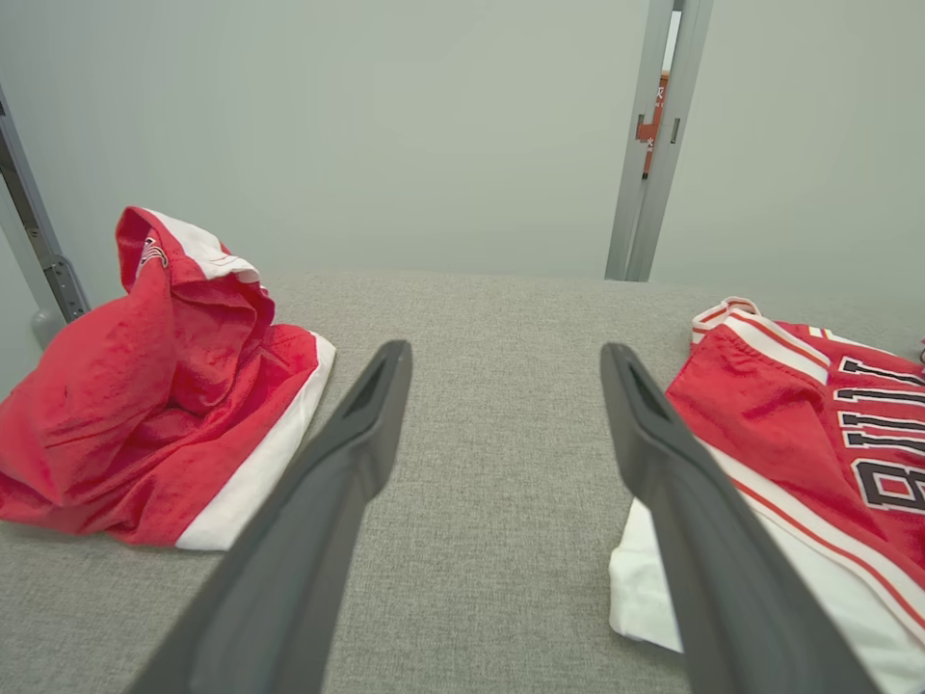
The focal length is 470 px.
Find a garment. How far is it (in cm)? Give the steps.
Pixel: (137, 449)
Edges: (80, 533), (252, 266)
Apparent span = √((252 - 80)² + (533 - 266)²) = 318 px
Physical span ≈ 15.4 cm
Depth = focal length · physical span / apparent span = 470 · 15.4 / 318 = 22.8 cm
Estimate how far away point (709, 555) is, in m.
0.062
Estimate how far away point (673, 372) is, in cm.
33.2
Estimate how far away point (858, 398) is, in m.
0.269
